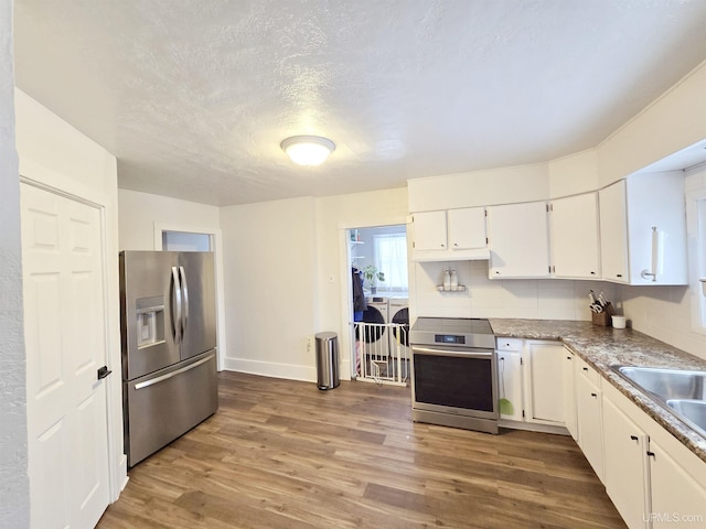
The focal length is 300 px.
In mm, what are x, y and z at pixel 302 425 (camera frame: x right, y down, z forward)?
(-477, 1536, 2846)

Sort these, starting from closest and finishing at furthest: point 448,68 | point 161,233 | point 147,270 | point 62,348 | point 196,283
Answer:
1. point 448,68
2. point 62,348
3. point 147,270
4. point 196,283
5. point 161,233

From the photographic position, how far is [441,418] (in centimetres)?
276

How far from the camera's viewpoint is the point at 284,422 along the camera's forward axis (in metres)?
2.91

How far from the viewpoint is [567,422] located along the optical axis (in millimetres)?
2408

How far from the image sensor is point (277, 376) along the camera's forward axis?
4.06 metres

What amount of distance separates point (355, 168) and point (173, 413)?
2727mm

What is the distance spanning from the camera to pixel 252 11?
1041 millimetres

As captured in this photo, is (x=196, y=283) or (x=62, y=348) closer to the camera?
(x=62, y=348)

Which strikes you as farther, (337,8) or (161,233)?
(161,233)

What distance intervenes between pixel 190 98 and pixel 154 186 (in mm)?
2018

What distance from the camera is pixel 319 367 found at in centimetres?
365

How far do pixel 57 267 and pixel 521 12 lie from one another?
8.03 ft

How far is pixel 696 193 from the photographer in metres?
1.90

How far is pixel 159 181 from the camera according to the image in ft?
9.68

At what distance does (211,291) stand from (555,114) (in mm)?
3232

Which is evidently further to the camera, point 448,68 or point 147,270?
point 147,270

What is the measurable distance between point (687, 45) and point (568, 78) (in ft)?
1.35

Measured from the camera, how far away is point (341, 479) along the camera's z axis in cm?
214

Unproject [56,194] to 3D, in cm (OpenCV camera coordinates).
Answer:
(-162, -38, 163)

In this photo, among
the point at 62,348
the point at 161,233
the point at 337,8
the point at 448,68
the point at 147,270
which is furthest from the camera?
the point at 161,233

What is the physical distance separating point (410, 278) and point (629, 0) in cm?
268

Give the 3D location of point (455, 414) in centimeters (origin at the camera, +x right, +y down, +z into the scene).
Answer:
(93, 137, 272)
